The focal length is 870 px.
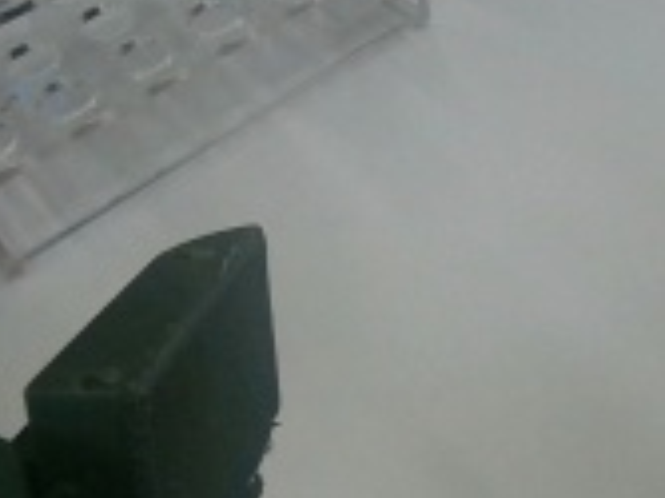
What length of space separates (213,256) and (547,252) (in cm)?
14.5

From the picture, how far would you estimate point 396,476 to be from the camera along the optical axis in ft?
0.63

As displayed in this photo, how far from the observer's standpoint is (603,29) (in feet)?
0.90

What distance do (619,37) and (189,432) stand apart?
23.4cm

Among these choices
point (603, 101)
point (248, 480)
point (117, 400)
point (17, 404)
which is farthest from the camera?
point (603, 101)

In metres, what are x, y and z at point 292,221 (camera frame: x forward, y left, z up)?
(0.250, 0.010, 0.008)

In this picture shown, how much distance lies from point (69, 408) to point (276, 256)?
170 millimetres

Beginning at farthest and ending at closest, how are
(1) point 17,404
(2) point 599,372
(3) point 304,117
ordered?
(3) point 304,117 → (1) point 17,404 → (2) point 599,372

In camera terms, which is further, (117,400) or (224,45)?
(224,45)

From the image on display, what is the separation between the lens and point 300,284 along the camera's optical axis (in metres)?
0.23

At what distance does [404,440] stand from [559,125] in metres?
0.11

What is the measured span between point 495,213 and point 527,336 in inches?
1.65

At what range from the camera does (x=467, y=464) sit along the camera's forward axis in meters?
0.19

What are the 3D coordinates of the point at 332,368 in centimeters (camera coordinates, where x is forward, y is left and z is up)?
(21.6, -0.1, -2.9)

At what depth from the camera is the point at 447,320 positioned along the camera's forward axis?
216 millimetres

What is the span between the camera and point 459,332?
0.699 feet

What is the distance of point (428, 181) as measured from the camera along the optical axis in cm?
24.8

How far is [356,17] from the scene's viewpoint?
0.923ft

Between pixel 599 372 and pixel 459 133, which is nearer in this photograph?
pixel 599 372

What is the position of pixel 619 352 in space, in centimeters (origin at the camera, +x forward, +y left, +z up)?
(19.9, -6.9, -2.5)

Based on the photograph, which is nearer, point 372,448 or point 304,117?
point 372,448

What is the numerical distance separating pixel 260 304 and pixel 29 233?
178 millimetres

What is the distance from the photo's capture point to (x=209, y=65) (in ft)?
0.87
